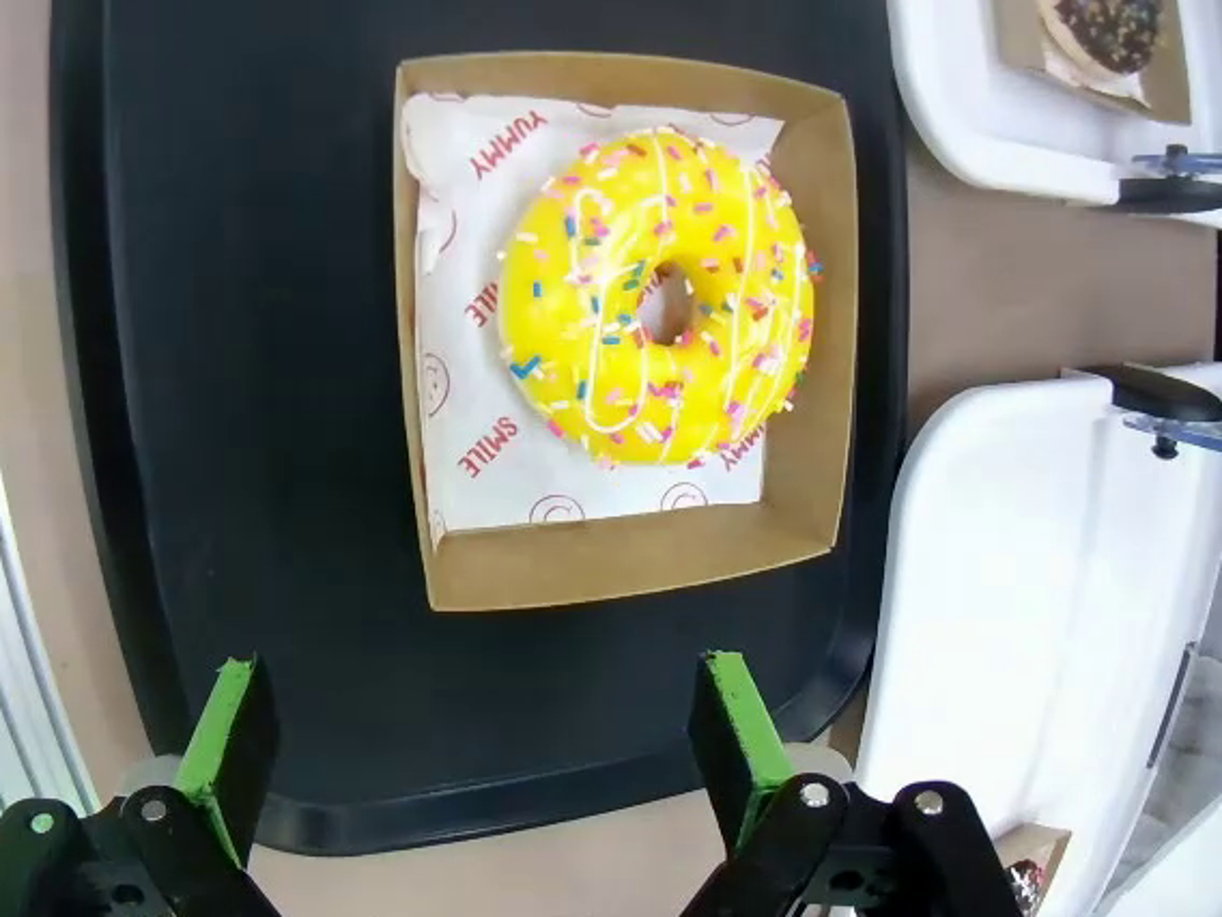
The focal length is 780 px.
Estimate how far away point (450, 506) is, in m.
0.24
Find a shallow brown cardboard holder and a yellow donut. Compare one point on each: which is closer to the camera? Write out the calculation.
Shallow brown cardboard holder: at (526, 565), depth ~ 23.1 cm
Yellow donut: at (655, 199), depth ~ 19.1 cm
Depths: 19.1 < 23.1
Closer to the camera: yellow donut
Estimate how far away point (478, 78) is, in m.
0.20
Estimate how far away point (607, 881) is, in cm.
28.8
